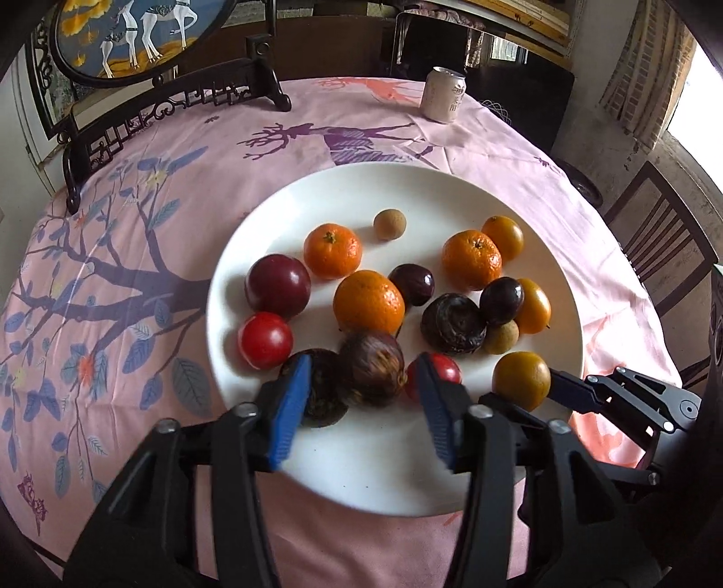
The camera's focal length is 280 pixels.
[request] How distant is the spot at pixel (393, 436) from the glossy white oval plate at pixel (440, 203)? [inches] Tell me briefly.
[reply] Roughly 7.4 inches in a straight line.
[request] how far away is the glossy white oval plate at pixel (440, 203) from the camera in this shot
[inches] Answer in a sentence.
[reply] It's roughly 9.1 inches from the lens.
[request] Which of the two, the spot at pixel (598, 239) or the spot at pixel (246, 228), is further from the camera? Answer in a sentence.
[reply] The spot at pixel (598, 239) is the more distant one.
[request] Depth to the spot at pixel (312, 280), please. [inches] Tell me briefly.
[reply] About 7.4 inches from the camera.
[request] Please tell me whether the spot at pixel (591, 284) or the spot at pixel (393, 436) is farther from the camera. Tell me briefly.
[reply] the spot at pixel (591, 284)
